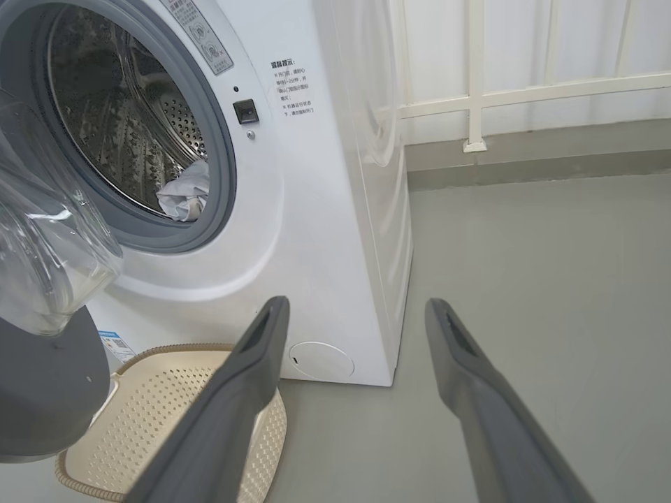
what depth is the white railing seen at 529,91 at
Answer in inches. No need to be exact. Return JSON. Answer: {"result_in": 36}
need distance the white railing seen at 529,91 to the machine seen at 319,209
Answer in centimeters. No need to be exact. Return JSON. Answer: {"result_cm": 88}
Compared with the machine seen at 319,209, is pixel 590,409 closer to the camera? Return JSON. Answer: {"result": false}
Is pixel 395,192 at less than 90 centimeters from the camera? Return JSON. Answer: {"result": true}
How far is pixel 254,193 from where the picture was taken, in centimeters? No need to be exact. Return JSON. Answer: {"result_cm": 39}
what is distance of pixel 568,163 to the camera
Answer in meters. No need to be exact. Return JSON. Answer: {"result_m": 0.92}
